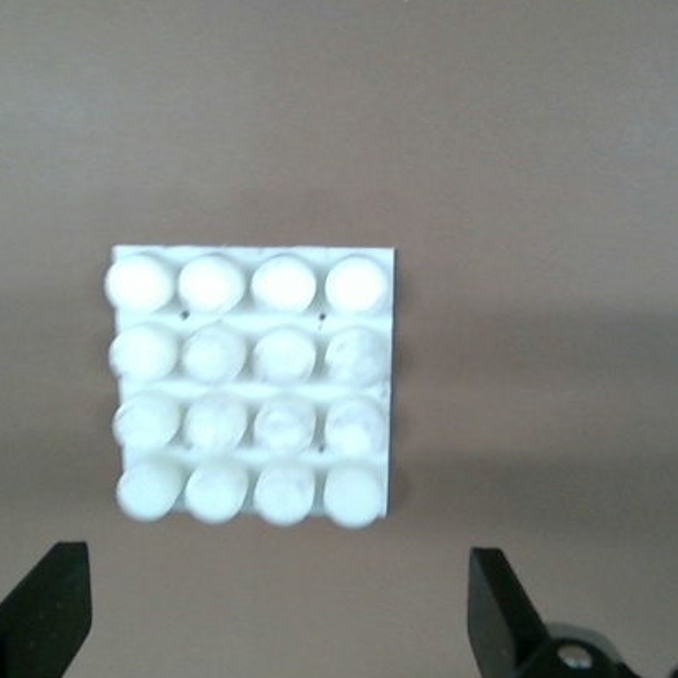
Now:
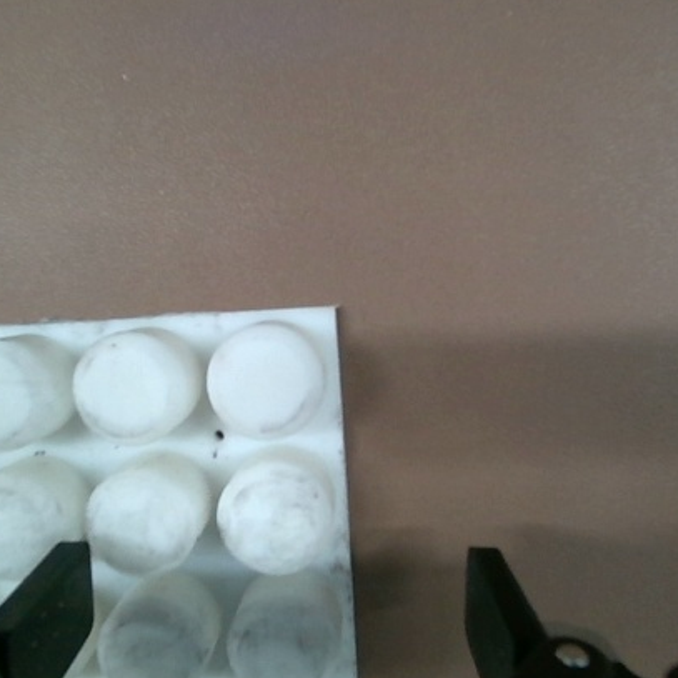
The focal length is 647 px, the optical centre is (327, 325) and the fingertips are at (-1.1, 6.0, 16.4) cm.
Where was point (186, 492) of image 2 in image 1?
[308, 345]
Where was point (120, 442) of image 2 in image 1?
[275, 315]
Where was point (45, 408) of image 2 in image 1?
[235, 295]
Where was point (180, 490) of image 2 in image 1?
[306, 343]
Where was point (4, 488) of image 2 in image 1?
[211, 336]
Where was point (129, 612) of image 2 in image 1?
[273, 406]
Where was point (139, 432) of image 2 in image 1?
[287, 310]
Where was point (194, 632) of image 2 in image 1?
[307, 419]
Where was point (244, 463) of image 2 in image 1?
[343, 330]
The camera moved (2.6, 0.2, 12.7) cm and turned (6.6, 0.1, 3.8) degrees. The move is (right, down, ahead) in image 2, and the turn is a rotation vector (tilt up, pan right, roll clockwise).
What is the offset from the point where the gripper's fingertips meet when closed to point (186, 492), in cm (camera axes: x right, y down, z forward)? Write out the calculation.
In image 1: (308, 345)
Lens distortion: small
With the camera's turn undone = (308, 345) rotated by (-6.6, -0.1, -3.8) degrees = (311, 421)
Disparity in x = 311 - 186 = 125 px
Pixels from centre = 311 - 327 = -16 px
Depth = (focal length * move right - pixels from centre * move ahead) / disparity = (647 * 2.6 - (-16) * 12.7) / 125 = (1682.2 - (-203.2)) / 125 = 1885.4 / 125 = 15.1 cm
Right of the camera = (x - centre x) * depth / focal length = (186 - 327) * 15.1 / 647 = -3.3 cm
Down from the camera = (y - centre y) * depth / focal length = (492 - 325) * 15.1 / 647 = 3.9 cm
Offset = (right, down, depth) - fingertips = (-3.3, 3.9, 15.1) - (-1.1, 6.0, 16.4) = (-2.2, -2.1, -1.3) cm
Between the fingers? no
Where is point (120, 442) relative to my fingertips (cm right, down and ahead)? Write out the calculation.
In image 1: (275, 315)
Lens distortion: small
With the camera's turn undone = (275, 315) rotated by (-6.6, -0.1, -3.8) degrees = (276, 393)
Disparity in x = 276 - 120 = 156 px
Pixels from centre = 276 - 327 = -51 px
Depth = (focal length * move right - pixels from centre * move ahead) / disparity = (647 * 2.6 - (-51) * 12.7) / 156 = (1682.2 - (-647.7)) / 156 = 2329.9 / 156 = 14.9 cm
Right of the camera = (x - centre x) * depth / focal length = (120 - 327) * 14.9 / 647 = -4.8 cm
Down from the camera = (y - centre y) * depth / focal length = (442 - 325) * 14.9 / 647 = 2.7 cm
Offset = (right, down, depth) - fingertips = (-4.8, 2.7, 14.9) - (-1.1, 6.0, 16.4) = (-3.7, -3.3, -1.5) cm
Between the fingers? no
